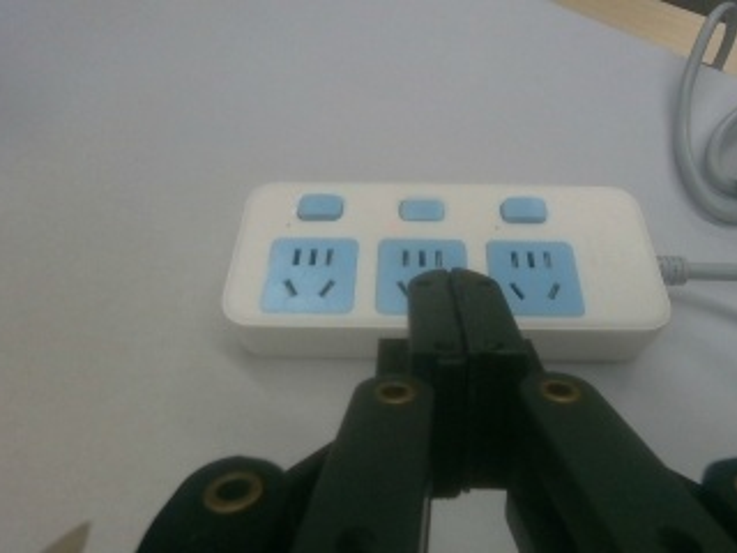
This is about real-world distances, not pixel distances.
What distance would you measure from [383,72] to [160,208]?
154 millimetres

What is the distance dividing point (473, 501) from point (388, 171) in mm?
162

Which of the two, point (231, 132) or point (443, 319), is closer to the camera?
point (443, 319)

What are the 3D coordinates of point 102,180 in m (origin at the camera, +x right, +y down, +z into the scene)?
(-0.136, -0.049, 0.267)

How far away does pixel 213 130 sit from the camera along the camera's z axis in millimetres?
285

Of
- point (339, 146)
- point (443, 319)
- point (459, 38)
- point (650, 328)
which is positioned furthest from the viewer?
point (459, 38)

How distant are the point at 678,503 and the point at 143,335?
0.686 feet

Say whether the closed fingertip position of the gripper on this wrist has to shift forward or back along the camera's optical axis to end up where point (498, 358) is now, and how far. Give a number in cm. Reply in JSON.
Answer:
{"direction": "back", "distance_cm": 3.3}

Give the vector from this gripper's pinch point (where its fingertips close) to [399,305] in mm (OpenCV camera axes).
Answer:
(-5, 4, 71)

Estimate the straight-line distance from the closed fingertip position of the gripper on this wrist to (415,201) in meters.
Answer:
0.105

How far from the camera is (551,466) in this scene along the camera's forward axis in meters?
0.059

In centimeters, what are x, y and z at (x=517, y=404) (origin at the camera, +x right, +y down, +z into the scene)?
(2.2, 1.9, 7.1)

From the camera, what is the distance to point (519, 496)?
7.3 centimetres

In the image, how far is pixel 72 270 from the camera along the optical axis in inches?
9.31

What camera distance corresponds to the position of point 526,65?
30.6 centimetres

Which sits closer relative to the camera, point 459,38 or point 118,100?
point 118,100

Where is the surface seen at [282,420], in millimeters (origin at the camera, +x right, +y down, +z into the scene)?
(-32, 55, 193)

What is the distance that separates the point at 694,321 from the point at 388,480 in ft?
0.667

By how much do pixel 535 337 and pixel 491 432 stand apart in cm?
11.1

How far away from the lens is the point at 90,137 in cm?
28.5

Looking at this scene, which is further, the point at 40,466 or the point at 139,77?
the point at 139,77

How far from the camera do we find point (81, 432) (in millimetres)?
195

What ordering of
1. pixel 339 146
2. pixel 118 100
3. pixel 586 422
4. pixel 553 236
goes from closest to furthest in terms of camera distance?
pixel 586 422
pixel 553 236
pixel 339 146
pixel 118 100

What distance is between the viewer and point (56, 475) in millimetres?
186

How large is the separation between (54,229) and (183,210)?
0.198 ft

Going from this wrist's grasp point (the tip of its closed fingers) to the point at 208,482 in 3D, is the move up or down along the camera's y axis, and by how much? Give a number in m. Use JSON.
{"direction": "down", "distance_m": 0.017}

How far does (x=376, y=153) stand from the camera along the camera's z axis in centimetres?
27.0
